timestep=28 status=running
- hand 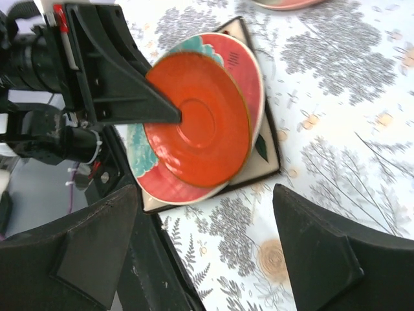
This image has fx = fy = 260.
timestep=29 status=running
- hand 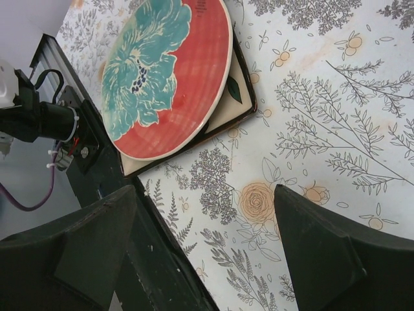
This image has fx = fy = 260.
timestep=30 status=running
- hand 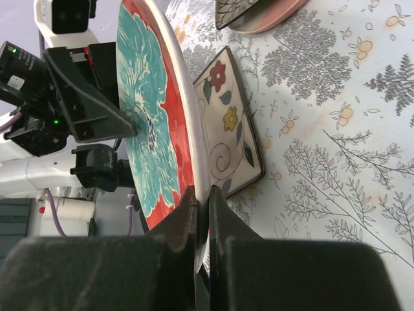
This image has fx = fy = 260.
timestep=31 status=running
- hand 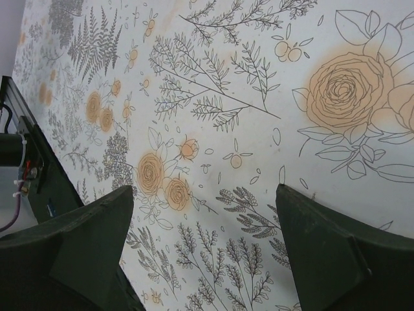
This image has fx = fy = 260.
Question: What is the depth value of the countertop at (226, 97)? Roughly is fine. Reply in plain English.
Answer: The distance between the lens and the countertop at (226, 97) is 7 inches.

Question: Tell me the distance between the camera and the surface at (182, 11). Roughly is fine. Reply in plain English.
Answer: The surface at (182, 11) is at a depth of 9 inches.

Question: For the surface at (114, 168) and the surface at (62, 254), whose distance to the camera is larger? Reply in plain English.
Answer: Of the surface at (114, 168) and the surface at (62, 254), the one farther from the camera is the surface at (114, 168).

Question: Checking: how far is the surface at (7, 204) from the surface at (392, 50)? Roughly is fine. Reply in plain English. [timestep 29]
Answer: The straight-line distance between the surface at (7, 204) and the surface at (392, 50) is 32 inches.

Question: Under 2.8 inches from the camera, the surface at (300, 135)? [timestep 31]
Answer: No

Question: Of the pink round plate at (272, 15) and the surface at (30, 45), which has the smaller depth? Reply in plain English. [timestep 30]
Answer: The nearer to the camera, of the pink round plate at (272, 15) and the surface at (30, 45), is the pink round plate at (272, 15).

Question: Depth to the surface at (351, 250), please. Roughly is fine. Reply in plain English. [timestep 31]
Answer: The estimated depth of the surface at (351, 250) from the camera is 3 inches.

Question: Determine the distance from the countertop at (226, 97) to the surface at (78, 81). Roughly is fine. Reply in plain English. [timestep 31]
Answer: In the real scene, the countertop at (226, 97) and the surface at (78, 81) are separated by 11 inches, point to point.

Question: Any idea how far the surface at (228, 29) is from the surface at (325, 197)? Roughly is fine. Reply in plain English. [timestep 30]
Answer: The surface at (228, 29) and the surface at (325, 197) are 12 inches apart.

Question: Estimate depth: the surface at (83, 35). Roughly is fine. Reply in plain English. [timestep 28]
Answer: The distance from the camera to the surface at (83, 35) is 8 inches.

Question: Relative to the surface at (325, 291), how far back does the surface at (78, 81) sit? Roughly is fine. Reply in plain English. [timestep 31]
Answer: Compared with the surface at (325, 291), the surface at (78, 81) is farther from the lens by 11 inches.

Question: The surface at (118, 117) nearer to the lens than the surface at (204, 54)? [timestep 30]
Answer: Yes

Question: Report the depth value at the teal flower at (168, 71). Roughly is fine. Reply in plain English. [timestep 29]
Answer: Relative to the camera, the teal flower at (168, 71) sits at a depth of 12 inches.

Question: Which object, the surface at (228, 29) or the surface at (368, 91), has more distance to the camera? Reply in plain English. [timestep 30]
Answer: Of the pair the surface at (228, 29) and the surface at (368, 91), the one farther out is the surface at (228, 29).

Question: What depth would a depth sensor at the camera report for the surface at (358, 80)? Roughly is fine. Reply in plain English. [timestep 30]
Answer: The camera depth at the surface at (358, 80) is 9 inches.

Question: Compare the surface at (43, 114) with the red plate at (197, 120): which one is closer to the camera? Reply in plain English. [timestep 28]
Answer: Weighing the surface at (43, 114) against the red plate at (197, 120) for camera distance, the nearer is the red plate at (197, 120).

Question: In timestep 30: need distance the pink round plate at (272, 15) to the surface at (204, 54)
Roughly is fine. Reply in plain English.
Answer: Between the pink round plate at (272, 15) and the surface at (204, 54), the distance is 6 inches.

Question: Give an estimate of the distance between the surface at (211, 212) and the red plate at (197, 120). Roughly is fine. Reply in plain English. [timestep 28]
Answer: The surface at (211, 212) and the red plate at (197, 120) are 5 inches apart.

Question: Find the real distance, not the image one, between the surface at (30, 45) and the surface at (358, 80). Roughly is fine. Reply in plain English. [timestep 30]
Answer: The distance from the surface at (30, 45) to the surface at (358, 80) is 27 inches.

